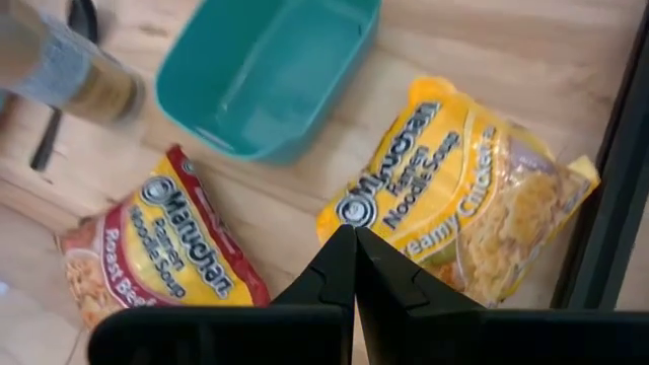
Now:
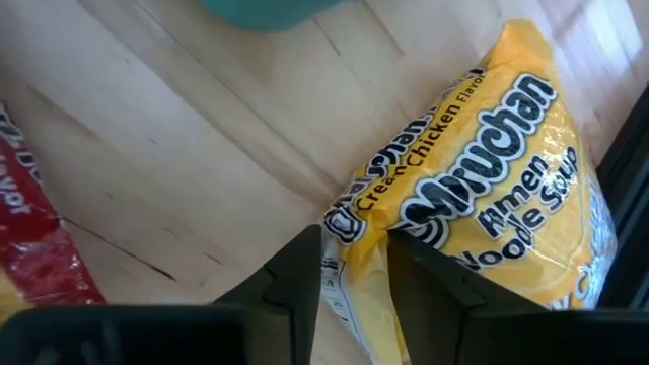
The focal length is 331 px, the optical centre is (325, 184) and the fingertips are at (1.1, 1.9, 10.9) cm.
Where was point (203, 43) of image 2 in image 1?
[276, 177]
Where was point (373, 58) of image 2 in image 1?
[356, 140]
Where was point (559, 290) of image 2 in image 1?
[447, 211]
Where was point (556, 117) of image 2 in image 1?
[438, 119]
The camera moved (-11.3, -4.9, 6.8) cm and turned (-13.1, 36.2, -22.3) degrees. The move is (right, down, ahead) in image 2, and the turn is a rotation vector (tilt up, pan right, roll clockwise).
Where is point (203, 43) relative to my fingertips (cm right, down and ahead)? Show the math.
In image 1: (276, 177)
Lens distortion: small
Without the rotation = (276, 177) rotated by (13.1, -36.2, 22.3) degrees = (25, 0)
Shift in x = 25 - 203 = -178 px
Pixels from centre = 25 - 325 = -300 px
Depth = (focal length * move right - pixels from centre * move ahead) / shift = (331 * (-11.3) - (-300) * 6.8) / (-178) = (-3740.3 - (-2040)) / (-178) = -1700.3 / (-178) = 9.6 cm
Right of the camera = (x - centre x) * depth / focal length = (203 - 325) * 9.6 / 331 = -3.5 cm
Down from the camera = (y - centre y) * depth / focal length = (43 - 184) * 9.6 / 331 = -4.1 cm
From the fingertips = (right, down, depth) - fingertips = (-3.5, -4.1, 9.6) - (1.1, 1.9, 10.9) = (-4.6, -6.0, -1.3) cm
Is that point where the fingertips would close? no
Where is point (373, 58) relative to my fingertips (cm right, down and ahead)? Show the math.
In image 1: (356, 140)
Lens distortion: small
Without the rotation = (356, 140) rotated by (13.1, -36.2, 22.3) degrees = (164, 18)
Shift in x = 164 - 373 = -209 px
Pixels from centre = 164 - 325 = -161 px
Depth = (focal length * move right - pixels from centre * move ahead) / shift = (331 * (-11.3) - (-161) * 6.8) / (-209) = (-3740.3 - (-1094.8)) / (-209) = -2645.5 / (-209) = 12.7 cm
Right of the camera = (x - centre x) * depth / focal length = (373 - 325) * 12.7 / 331 = 1.8 cm
Down from the camera = (y - centre y) * depth / focal length = (58 - 184) * 12.7 / 331 = -4.8 cm
From the fingertips = (right, down, depth) - fingertips = (1.8, -4.8, 12.7) - (1.1, 1.9, 10.9) = (0.7, -6.7, 1.8) cm
Is that point where the fingertips would close? no
